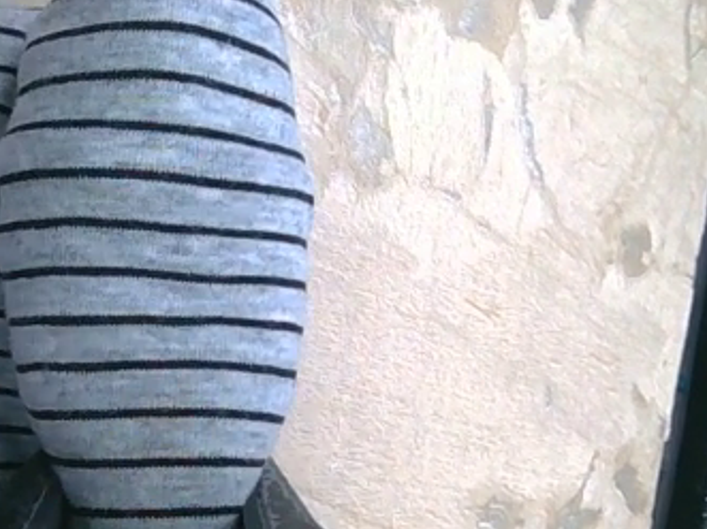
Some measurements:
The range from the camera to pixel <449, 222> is 7.9 inches.
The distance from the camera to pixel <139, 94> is 4.4 inches.
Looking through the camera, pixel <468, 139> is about 8.0 inches away.
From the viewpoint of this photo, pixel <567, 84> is 8.7 inches away.
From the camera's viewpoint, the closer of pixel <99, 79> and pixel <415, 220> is pixel <99, 79>.
